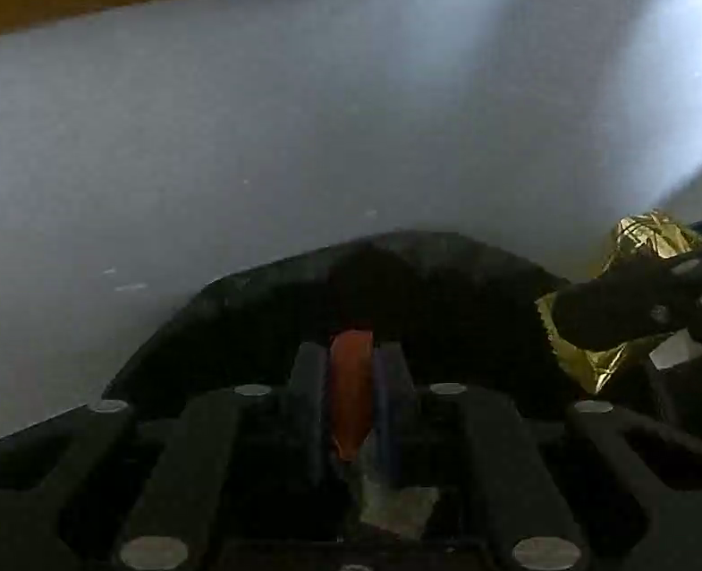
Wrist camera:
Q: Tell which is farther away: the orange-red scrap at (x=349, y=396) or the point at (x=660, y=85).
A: The point at (x=660, y=85)
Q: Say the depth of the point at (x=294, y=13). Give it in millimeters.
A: About 176 mm
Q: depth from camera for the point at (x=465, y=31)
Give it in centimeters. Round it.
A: About 21 cm
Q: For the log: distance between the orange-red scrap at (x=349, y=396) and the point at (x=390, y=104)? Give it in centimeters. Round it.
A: About 13 cm
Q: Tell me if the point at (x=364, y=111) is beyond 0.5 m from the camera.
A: Nope
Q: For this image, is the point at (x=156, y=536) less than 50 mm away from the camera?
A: Nope
